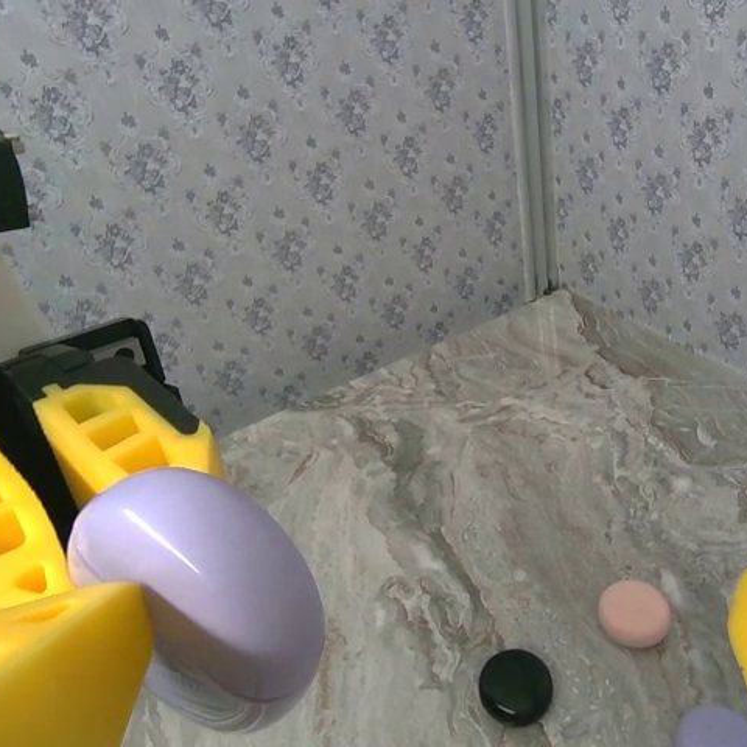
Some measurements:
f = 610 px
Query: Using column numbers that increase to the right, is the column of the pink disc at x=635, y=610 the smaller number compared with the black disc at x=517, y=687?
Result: no
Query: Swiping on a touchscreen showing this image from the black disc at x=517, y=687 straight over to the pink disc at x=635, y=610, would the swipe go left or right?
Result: right
